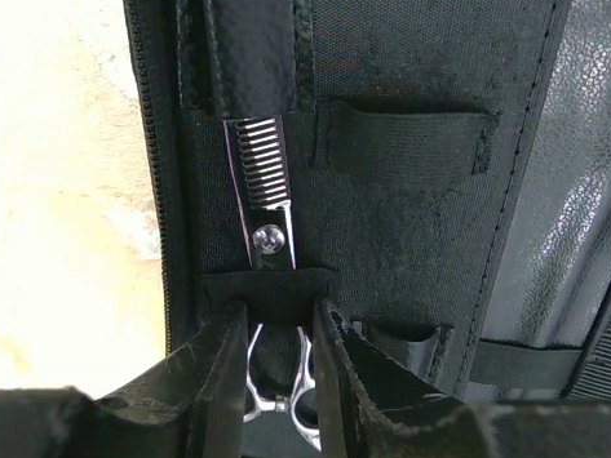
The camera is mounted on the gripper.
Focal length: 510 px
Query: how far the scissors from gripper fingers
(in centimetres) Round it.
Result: 5 centimeters.
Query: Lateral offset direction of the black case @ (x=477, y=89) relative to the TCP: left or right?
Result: Right.
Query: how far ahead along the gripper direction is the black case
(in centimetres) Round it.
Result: 2 centimeters.
